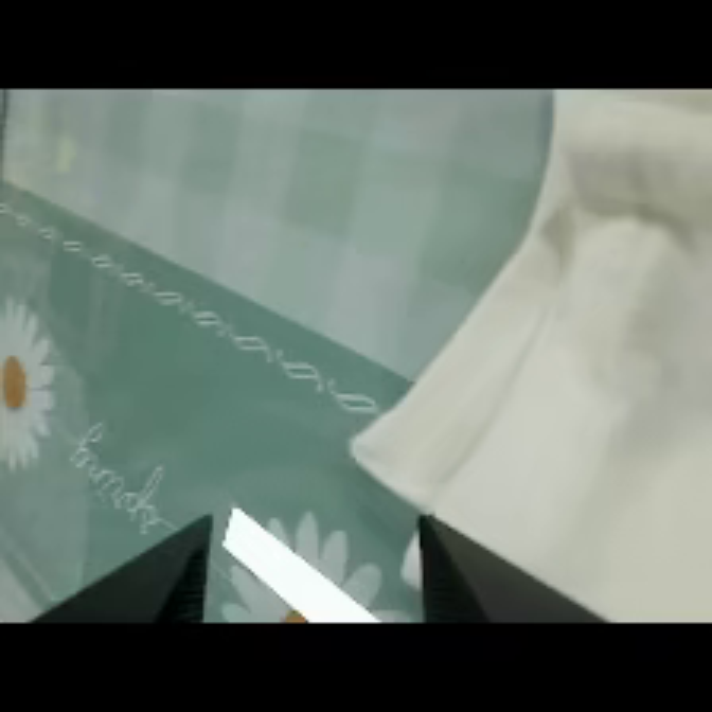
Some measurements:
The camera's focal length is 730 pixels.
depth of the surface at (459, 290): 10.0 inches
the surface at (96, 570) range from camera: 17.6 inches
measured depth of the surface at (77, 211): 18.1 inches
depth to the surface at (233, 462): 13.8 inches
the surface at (538, 246) or the surface at (192, 138) in front: the surface at (538, 246)
camera range to the surface at (650, 284): 8.1 inches
